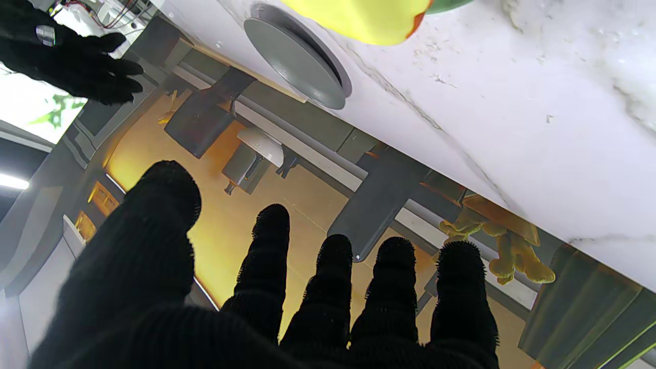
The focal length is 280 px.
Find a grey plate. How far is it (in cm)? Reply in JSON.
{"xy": [292, 58], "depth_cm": 39.9}
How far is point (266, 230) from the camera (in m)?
0.132
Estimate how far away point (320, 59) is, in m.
0.350
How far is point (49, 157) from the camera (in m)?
1.014
